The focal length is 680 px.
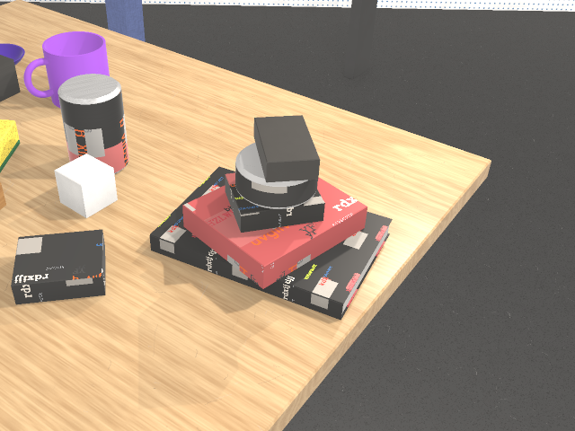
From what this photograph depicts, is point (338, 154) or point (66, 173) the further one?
point (338, 154)

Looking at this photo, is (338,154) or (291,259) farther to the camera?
(338,154)

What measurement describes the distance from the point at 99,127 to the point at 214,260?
0.232 metres

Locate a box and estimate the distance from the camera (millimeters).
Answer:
[59, 267], 674 millimeters

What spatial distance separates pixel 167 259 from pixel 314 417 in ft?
3.015

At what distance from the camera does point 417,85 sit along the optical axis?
2.878m

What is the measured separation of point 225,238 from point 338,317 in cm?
13.6

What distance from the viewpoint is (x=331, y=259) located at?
2.336 feet

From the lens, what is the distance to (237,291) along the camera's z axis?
698mm

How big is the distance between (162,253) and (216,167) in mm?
181

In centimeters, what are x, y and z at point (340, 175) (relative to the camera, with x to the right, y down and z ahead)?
(6.7, -5.1, 87.7)

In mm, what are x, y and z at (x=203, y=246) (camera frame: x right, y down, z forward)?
(-88, 33, 718)

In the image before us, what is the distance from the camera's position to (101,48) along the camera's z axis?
3.133 ft

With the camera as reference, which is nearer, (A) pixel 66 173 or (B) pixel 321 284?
(B) pixel 321 284

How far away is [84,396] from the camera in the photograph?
58.5 centimetres

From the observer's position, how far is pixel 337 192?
755mm

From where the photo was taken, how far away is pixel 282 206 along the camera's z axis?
26.69 inches

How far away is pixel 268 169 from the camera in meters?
0.649
